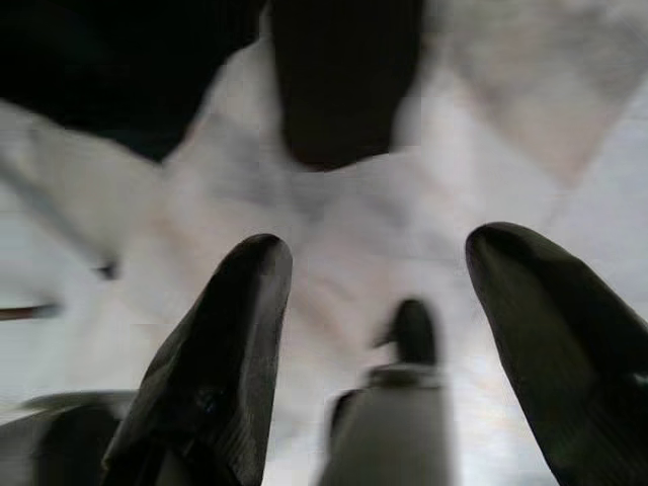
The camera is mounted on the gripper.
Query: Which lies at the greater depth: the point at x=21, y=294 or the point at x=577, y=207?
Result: The point at x=21, y=294 is deeper.
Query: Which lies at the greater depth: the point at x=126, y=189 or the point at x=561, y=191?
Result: The point at x=126, y=189 is deeper.
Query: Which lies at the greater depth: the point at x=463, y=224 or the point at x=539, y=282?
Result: The point at x=463, y=224 is deeper.
